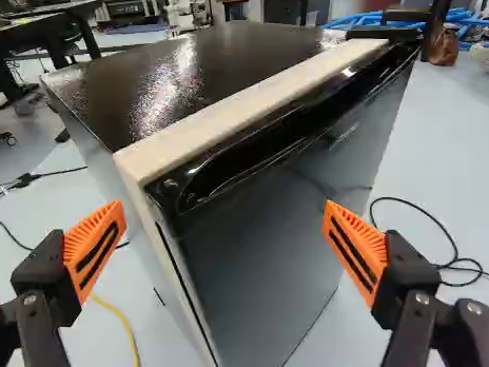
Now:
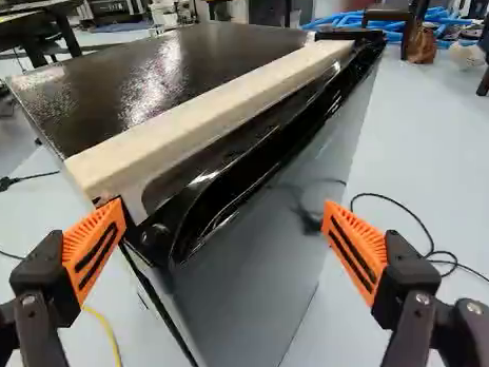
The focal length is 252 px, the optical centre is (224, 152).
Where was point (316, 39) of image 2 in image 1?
[348, 38]
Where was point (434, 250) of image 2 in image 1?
[458, 257]
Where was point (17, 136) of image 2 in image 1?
[37, 134]
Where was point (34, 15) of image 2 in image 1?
[56, 16]
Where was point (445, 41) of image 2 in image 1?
[466, 43]
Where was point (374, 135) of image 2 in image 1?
[394, 138]
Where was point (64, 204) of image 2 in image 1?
[83, 200]
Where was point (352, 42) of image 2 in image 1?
[385, 41]
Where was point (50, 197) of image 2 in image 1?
[69, 194]
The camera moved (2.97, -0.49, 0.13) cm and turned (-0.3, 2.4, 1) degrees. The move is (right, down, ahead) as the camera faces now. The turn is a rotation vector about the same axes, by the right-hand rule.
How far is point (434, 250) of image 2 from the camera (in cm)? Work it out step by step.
In image 1: (458, 257)
Lens distortion: too large to triangulate
Depth ≈ 93.5 cm
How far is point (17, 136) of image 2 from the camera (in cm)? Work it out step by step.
In image 1: (37, 134)
Lens distortion: small
Without the rotation = (37, 134) rotated by (0.3, -2.4, -1) degrees = (20, 136)
Parallax in x = 20 − 17 = 3 px, too small to triangulate
Depth ≈ 195.8 cm
